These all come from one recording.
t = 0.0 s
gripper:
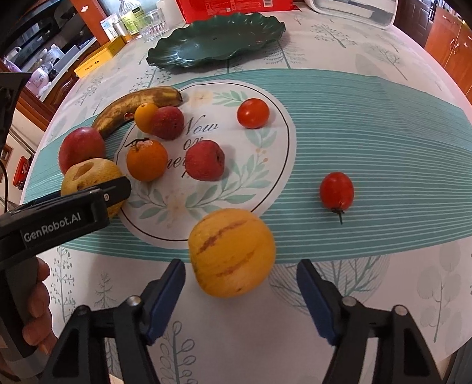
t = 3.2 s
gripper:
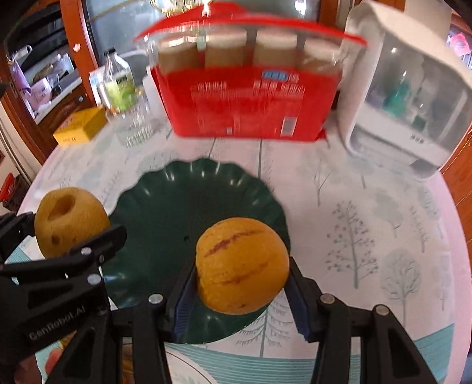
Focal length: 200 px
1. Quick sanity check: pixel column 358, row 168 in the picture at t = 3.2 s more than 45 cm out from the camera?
no
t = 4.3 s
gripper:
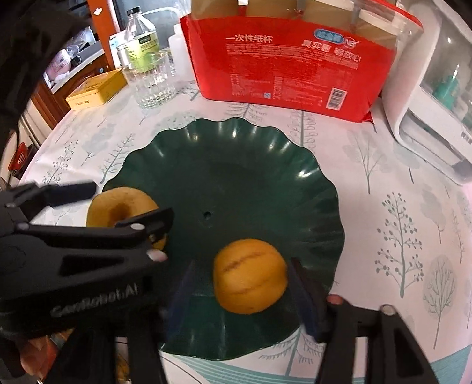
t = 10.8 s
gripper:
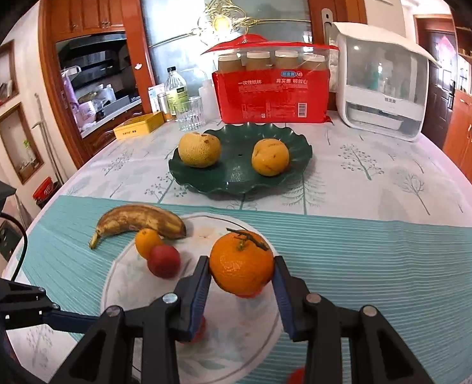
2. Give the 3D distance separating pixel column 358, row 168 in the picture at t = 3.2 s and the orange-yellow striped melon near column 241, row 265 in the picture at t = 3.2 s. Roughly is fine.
32 cm
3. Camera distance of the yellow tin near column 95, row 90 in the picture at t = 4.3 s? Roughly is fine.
31 cm
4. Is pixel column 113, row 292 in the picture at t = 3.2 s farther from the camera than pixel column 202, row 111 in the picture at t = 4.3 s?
no
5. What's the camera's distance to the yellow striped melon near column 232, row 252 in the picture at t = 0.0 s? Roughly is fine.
9 cm
